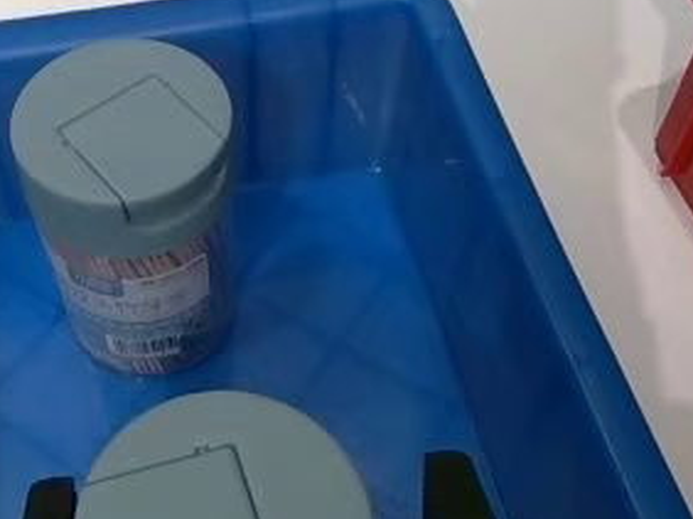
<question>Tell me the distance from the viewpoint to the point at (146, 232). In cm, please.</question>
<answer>approx. 19.4 centimetres</answer>
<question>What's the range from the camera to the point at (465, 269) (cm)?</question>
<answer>approx. 24.4 centimetres</answer>
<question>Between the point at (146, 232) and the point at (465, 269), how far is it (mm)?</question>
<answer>approx. 86 millimetres</answer>
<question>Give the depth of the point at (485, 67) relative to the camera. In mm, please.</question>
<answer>approx. 342 millimetres</answer>
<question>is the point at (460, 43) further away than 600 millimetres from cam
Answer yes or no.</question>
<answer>no</answer>
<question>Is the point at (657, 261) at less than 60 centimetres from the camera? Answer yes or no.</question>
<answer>yes</answer>
